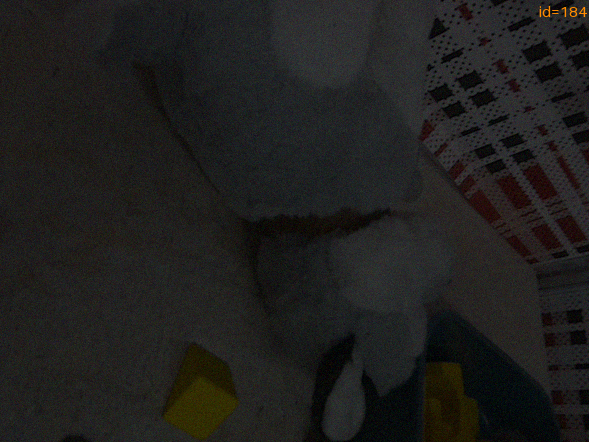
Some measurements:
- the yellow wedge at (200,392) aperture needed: 33 mm
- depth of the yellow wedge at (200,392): 230 mm
